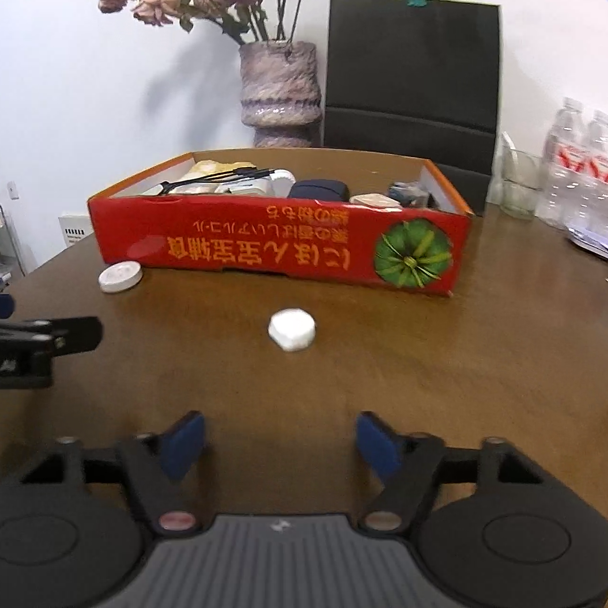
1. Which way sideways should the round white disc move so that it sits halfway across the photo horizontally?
Right
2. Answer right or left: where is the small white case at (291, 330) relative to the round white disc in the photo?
Right
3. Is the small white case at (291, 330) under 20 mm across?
No
